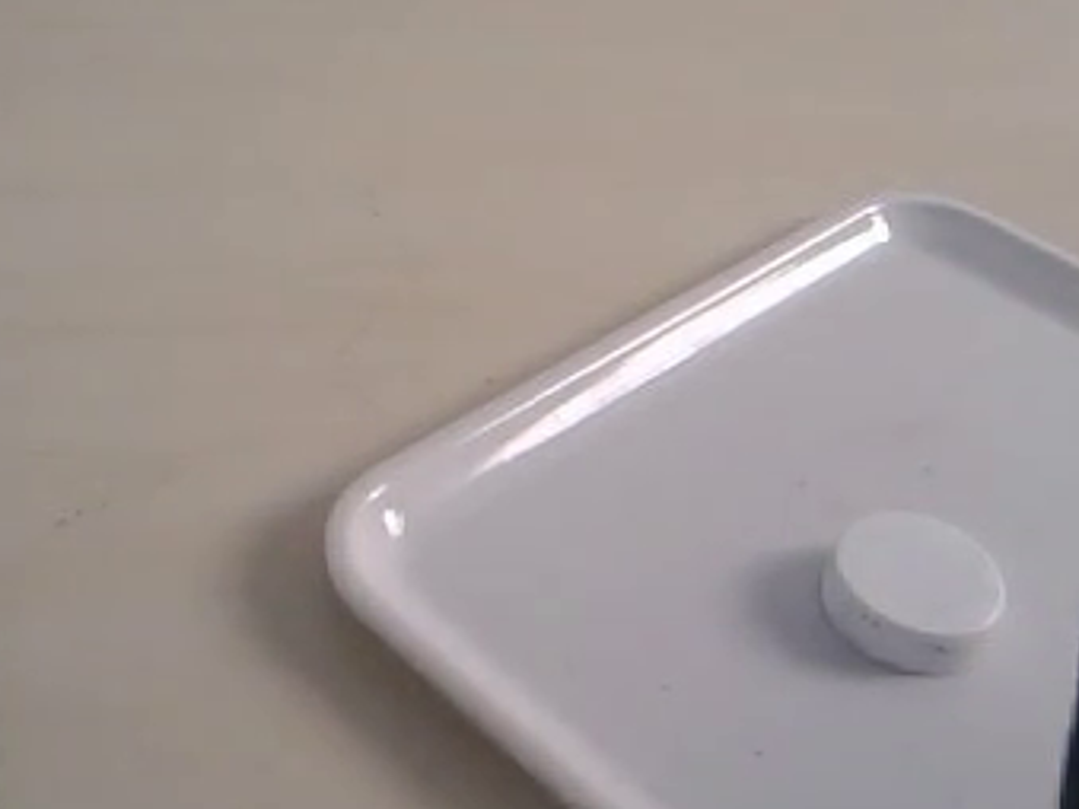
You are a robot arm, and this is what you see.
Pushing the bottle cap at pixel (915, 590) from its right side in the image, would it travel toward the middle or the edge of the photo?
the middle
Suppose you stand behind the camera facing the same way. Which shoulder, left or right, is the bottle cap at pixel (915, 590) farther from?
left
